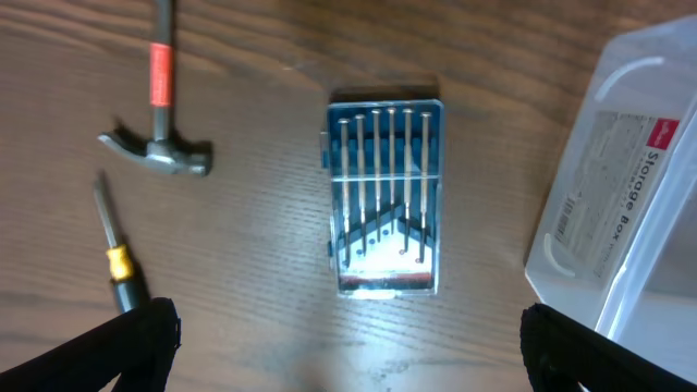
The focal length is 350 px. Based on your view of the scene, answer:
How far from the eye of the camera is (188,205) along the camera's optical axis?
0.24 metres

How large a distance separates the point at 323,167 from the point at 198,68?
0.10 metres

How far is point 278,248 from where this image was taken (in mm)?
251

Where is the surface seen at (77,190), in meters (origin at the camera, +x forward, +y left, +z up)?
(0.243, 0.190, 0.004)

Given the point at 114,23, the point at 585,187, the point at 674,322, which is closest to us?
the point at 585,187

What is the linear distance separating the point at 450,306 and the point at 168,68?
247mm

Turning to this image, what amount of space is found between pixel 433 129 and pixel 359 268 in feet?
0.35

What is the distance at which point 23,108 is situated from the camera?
0.23 m

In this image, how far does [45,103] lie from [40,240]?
10.2 cm

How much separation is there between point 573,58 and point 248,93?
0.639 ft

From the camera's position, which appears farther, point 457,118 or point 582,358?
point 457,118

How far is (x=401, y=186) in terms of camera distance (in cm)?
22.3

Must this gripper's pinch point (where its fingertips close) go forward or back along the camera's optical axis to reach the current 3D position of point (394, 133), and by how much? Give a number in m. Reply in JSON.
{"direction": "forward", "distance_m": 0.117}

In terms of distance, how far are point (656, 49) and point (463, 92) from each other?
0.292ft

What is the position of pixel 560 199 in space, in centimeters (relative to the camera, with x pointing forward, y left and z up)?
(21.4, -12.8, -0.2)

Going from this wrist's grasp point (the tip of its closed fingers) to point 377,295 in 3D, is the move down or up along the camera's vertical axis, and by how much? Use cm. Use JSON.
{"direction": "down", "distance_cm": 3.9}

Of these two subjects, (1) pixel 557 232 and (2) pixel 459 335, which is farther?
(2) pixel 459 335

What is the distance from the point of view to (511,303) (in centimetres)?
25.9

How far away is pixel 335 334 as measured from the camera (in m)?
0.27

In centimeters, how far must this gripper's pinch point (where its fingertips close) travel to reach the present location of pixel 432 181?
14.2

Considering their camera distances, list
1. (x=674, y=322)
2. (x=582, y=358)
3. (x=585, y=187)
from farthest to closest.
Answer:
(x=674, y=322) > (x=585, y=187) > (x=582, y=358)

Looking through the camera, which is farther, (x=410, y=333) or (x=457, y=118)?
(x=410, y=333)

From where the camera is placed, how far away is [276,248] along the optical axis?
252 mm

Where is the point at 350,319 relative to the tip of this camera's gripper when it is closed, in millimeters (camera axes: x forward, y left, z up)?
(173, 0, -60)

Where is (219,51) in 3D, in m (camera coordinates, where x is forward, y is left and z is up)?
(0.211, 0.079, 0.087)

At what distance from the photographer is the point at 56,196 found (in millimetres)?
245

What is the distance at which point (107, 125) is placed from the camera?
22.8 cm
